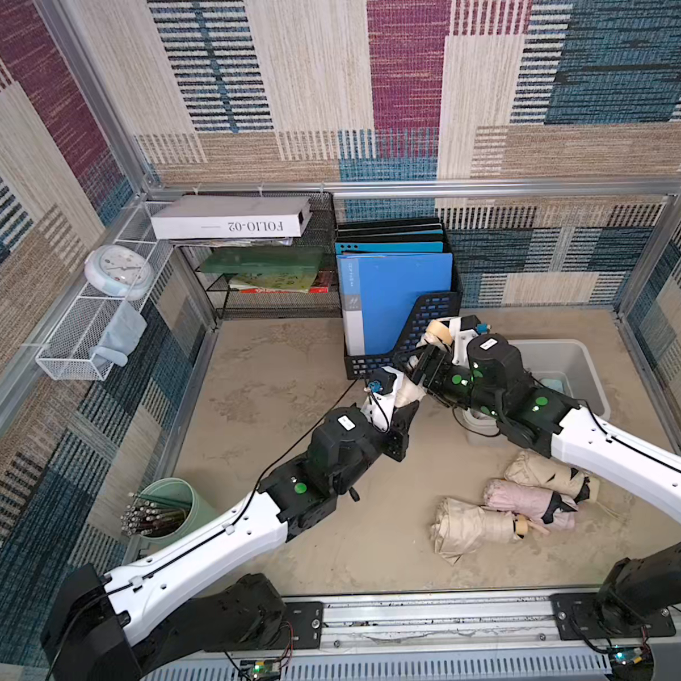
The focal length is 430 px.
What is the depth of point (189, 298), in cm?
116.2
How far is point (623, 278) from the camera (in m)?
1.203
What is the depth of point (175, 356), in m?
1.093
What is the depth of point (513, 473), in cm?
88.1
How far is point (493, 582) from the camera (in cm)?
79.5
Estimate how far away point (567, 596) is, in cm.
77.1
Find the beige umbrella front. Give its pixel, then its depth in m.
(458, 528), 0.796 m
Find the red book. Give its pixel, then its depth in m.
(322, 284), 1.038 m
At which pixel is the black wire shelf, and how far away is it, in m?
(246, 278), 1.026 m
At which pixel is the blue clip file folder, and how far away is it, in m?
(379, 293), 0.942 m
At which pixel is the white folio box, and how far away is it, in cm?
(191, 214), 82.3 cm
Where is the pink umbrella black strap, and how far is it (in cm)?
(554, 511), 82.6 cm
